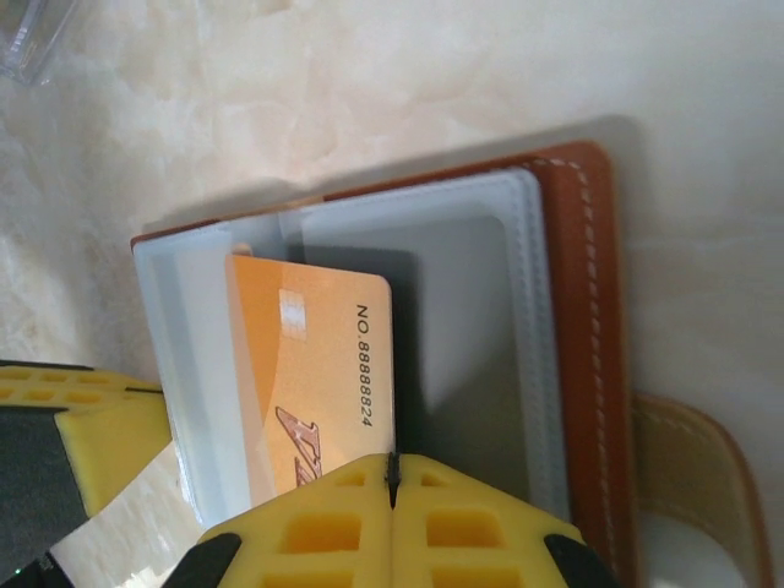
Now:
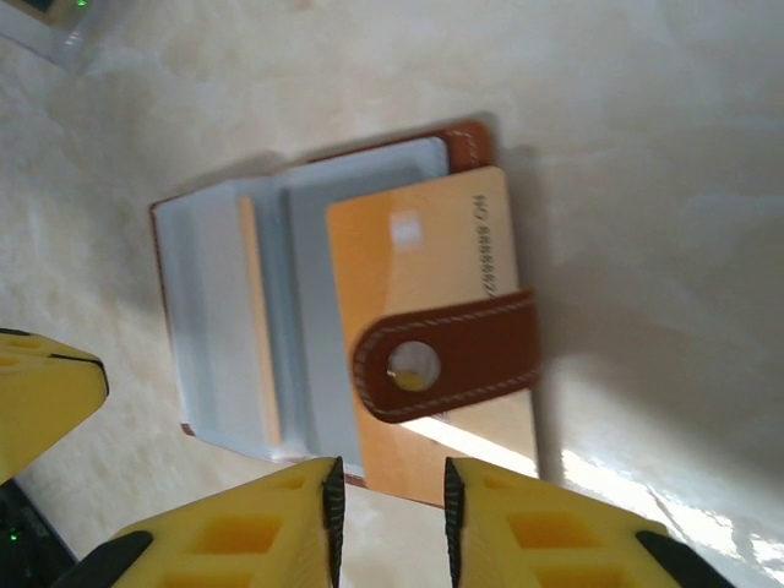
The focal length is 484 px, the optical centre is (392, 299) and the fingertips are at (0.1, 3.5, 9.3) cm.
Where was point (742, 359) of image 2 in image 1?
out of view
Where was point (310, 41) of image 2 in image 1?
[291, 52]
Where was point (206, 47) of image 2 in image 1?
[164, 56]
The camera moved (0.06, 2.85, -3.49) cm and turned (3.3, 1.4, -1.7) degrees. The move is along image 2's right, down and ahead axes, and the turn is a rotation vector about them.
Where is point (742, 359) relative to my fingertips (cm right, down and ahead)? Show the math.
Match in image 1: out of view, so can't triangulate
Depth by eye ≈ 9.3 cm
Right of the camera ≈ 6.9 cm
Down from the camera ≈ 1.2 cm
From the fingertips = (right, down, depth) - fingertips = (6.9, 1.2, 9.3) - (0.1, 3.5, 9.3) = (6.8, -2.3, 0.0) cm
Is that point where the fingertips would close? no
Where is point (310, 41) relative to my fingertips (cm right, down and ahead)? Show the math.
Match in image 1: (291, 52)
Lens distortion: small
With the camera's turn undone = (291, 52) rotated by (-3.3, -1.4, 1.7) degrees = (288, 82)
Shift in y = 82 - 41 = 41 px
Pixels from centre = 82 - 299 = -217 px
Depth = (focal length · move down - pixels from centre · move ahead) / shift = (484 · 2.85 - (-217) · (-3.49)) / 41 = (1379.4 - 757.33) / 41 = 622.07 / 41 = 15.2 cm
Right of the camera = (x - centre x) · depth / focal length = (310 - 392) · 15.2 / 484 = -2.6 cm
Down from the camera = (y - centre y) · depth / focal length = (41 - 299) · 15.2 / 484 = -8.1 cm
From the fingertips = (right, down, depth) - fingertips = (-2.6, -8.1, 15.2) - (0.1, 3.5, 9.3) = (-2.7, -11.6, 5.9) cm
Is that point where the fingertips would close? no
